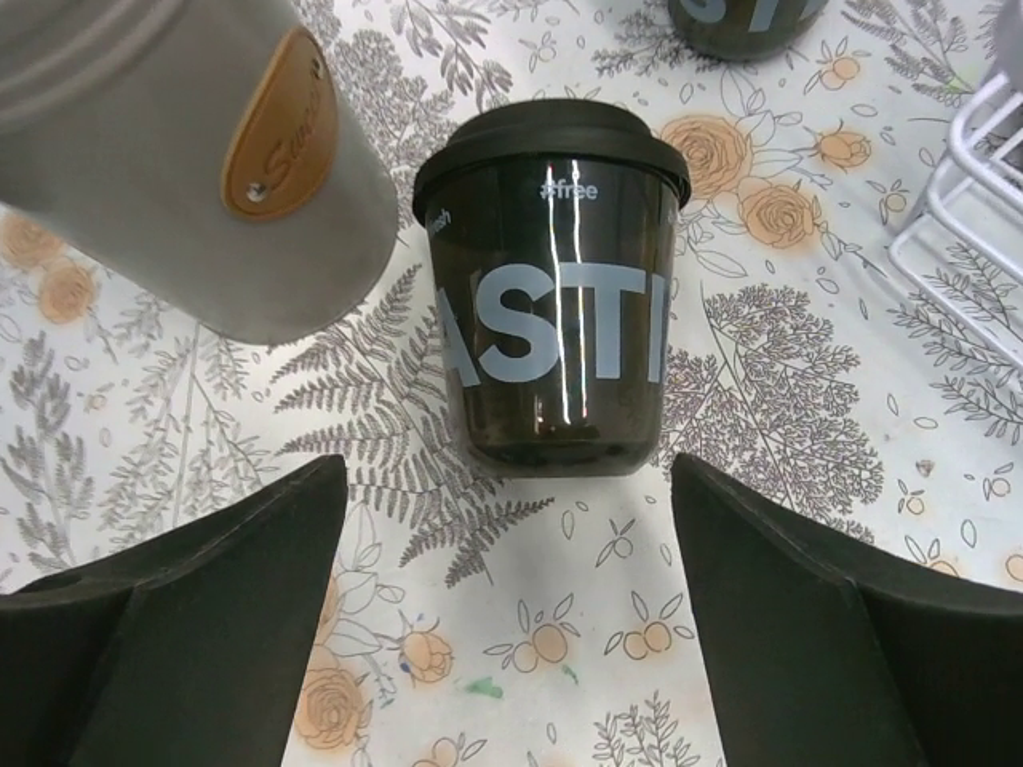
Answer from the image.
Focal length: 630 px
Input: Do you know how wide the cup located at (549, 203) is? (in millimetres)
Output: Looks like 69 millimetres.
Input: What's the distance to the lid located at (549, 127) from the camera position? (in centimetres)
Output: 17.1 centimetres or so.
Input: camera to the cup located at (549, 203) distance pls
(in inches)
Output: The cup located at (549, 203) sits about 6.7 inches away.
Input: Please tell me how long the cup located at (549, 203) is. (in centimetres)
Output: Somewhere around 10.7 centimetres.
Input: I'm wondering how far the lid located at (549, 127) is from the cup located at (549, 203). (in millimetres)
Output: About 21 millimetres, straight-line.
